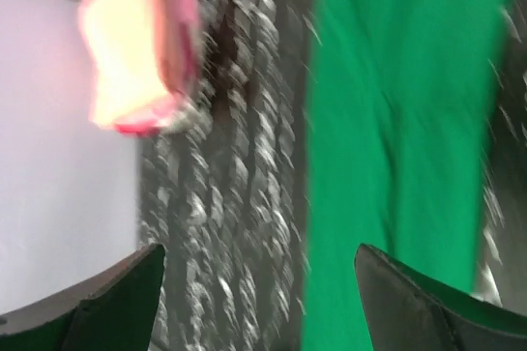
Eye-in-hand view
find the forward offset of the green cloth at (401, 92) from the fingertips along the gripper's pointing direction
Around 23.1 centimeters forward.
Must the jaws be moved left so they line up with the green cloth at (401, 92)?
No.
